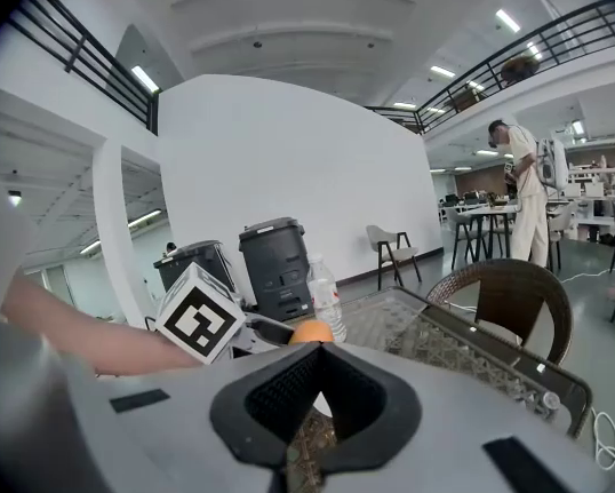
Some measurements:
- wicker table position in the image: [462, 350]
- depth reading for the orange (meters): 0.24
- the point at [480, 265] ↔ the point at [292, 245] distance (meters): 1.24
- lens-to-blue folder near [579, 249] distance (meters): Not in frame
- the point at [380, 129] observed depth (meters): 2.11
